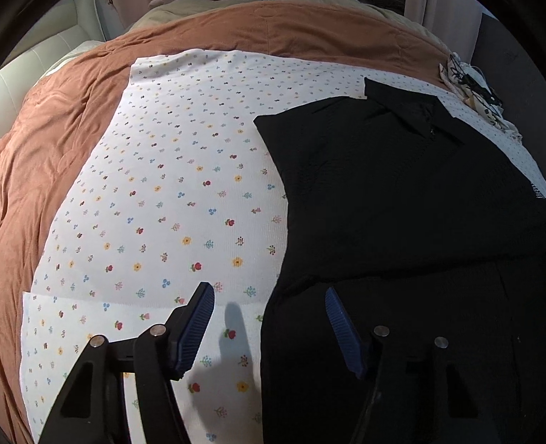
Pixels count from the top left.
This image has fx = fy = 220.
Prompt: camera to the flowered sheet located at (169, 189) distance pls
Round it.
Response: 8 inches

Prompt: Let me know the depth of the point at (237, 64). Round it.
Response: 14 inches

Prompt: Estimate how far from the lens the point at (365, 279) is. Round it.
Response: 5 inches

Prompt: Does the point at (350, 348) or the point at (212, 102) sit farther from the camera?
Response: the point at (212, 102)

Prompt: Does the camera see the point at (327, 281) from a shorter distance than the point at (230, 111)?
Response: yes

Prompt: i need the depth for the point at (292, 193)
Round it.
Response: 6 inches

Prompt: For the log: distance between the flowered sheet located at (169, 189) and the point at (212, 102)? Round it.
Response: 7 inches

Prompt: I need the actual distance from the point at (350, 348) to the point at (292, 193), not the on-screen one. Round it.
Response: 5 inches

